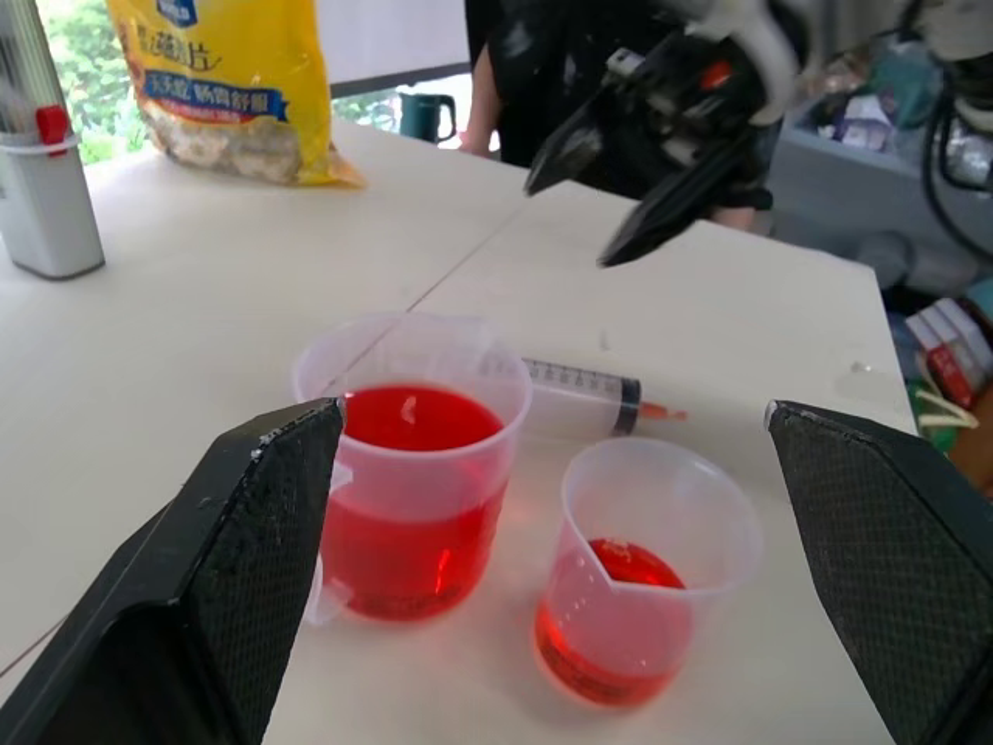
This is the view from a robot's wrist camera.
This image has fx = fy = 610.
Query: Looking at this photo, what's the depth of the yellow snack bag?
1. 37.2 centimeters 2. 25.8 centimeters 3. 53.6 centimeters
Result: 3
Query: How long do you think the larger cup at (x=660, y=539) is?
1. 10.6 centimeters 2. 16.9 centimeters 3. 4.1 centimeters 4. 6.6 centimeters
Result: 1
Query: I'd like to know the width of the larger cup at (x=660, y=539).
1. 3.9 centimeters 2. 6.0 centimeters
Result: 2
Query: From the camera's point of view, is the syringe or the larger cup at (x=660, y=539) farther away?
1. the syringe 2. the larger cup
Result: 1
